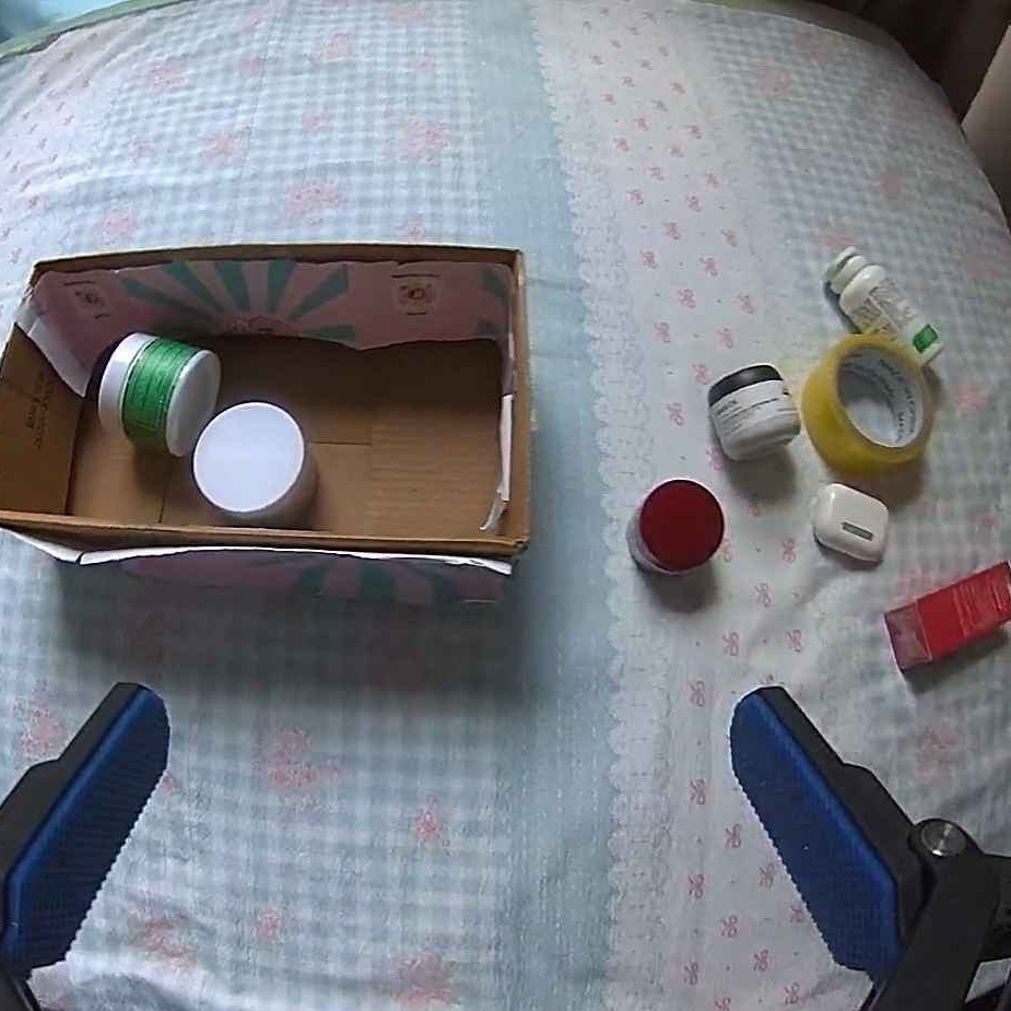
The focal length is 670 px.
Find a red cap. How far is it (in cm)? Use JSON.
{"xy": [676, 517], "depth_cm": 37.4}
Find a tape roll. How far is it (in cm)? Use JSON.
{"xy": [865, 399], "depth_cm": 42.6}
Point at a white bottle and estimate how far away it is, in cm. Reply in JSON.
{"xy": [870, 300], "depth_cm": 40.7}
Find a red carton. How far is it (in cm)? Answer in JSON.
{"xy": [955, 615], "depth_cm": 34.1}
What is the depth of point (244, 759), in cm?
37.2
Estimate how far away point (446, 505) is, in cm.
41.3
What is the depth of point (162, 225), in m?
0.481
